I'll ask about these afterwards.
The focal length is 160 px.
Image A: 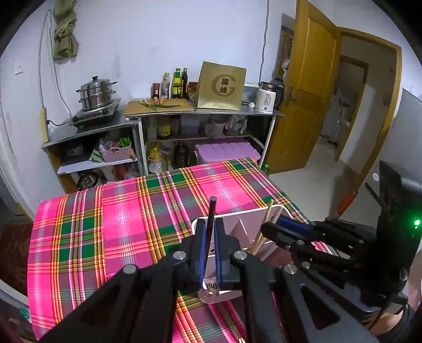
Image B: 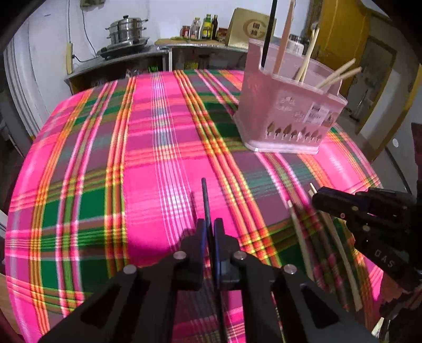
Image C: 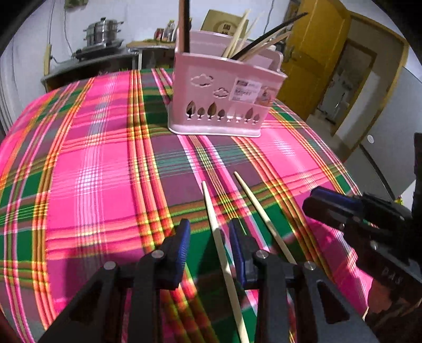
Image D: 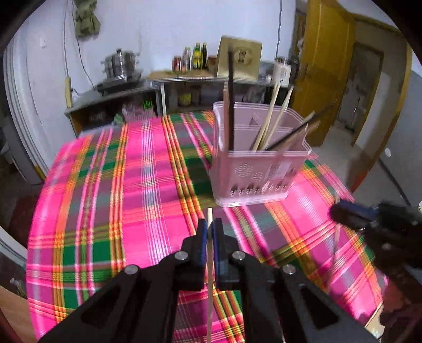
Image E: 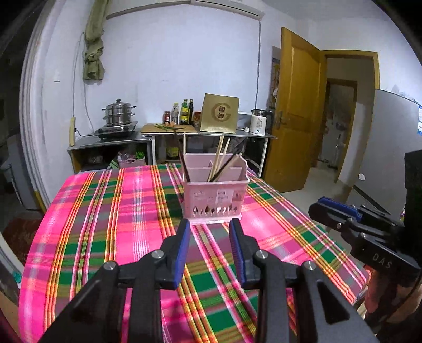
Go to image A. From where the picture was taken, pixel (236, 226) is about 23.3 cm away.
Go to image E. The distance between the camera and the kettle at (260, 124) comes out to 131.5 cm.
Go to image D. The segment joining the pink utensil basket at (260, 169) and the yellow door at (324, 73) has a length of 167.9 cm.
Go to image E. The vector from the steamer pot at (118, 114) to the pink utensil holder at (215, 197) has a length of 118.5 cm.
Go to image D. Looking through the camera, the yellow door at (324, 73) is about 101.5 cm away.
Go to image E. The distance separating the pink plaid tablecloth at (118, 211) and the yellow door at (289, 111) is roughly 169.7 cm.
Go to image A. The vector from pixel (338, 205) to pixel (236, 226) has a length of 191.4 cm.
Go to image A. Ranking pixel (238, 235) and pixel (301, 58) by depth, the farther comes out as pixel (301, 58).
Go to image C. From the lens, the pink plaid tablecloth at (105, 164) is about 15.6 cm away.
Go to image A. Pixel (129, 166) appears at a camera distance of 118.2 cm.
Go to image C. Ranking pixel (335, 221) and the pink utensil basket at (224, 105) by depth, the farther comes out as the pink utensil basket at (224, 105).
